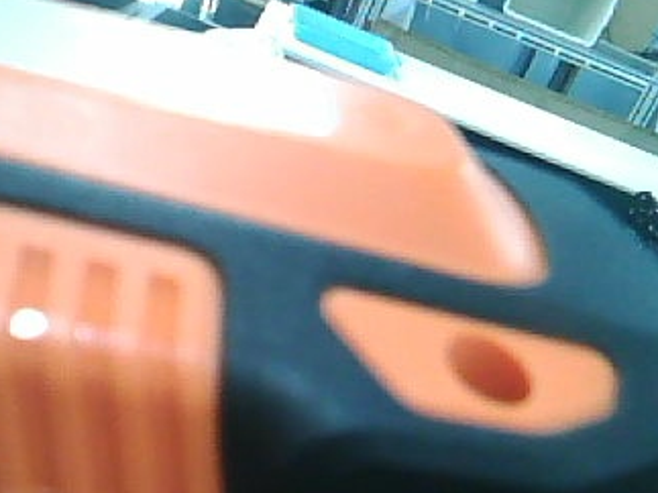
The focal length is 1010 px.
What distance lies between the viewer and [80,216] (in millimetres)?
64

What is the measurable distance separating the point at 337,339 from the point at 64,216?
0.02m

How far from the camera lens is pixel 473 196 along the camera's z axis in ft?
0.25

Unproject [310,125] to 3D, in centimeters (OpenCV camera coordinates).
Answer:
(-0.1, -0.9, 7.8)

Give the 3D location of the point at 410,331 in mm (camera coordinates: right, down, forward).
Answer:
(5, 5, 64)

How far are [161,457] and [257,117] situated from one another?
2.8cm

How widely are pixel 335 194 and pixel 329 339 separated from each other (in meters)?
0.01

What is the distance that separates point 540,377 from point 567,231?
1.8 cm

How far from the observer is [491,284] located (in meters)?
0.07

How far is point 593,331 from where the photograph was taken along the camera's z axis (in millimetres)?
67

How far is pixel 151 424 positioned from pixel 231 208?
0.02 metres

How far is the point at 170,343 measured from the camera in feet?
0.19

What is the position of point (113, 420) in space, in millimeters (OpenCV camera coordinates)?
(-13, 10, 60)

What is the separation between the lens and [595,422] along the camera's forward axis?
61 millimetres

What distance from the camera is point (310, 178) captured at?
7.2 cm

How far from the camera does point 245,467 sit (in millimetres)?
60

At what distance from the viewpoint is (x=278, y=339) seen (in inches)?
2.38
